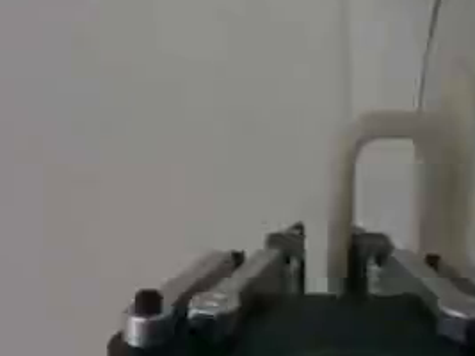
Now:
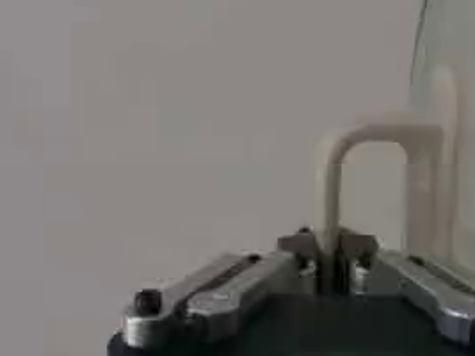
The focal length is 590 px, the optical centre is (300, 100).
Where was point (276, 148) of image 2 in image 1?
out of view
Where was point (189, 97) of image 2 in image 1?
out of view
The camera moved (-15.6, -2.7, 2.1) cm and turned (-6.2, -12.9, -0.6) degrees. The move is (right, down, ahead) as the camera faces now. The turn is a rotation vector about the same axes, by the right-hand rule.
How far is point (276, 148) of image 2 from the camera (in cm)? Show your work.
In image 1: out of view, so can't triangulate
Estimated depth ≈ 59.4 cm
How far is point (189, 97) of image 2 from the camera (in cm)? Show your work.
In image 1: out of view, so can't triangulate
Estimated depth ≈ 59.5 cm
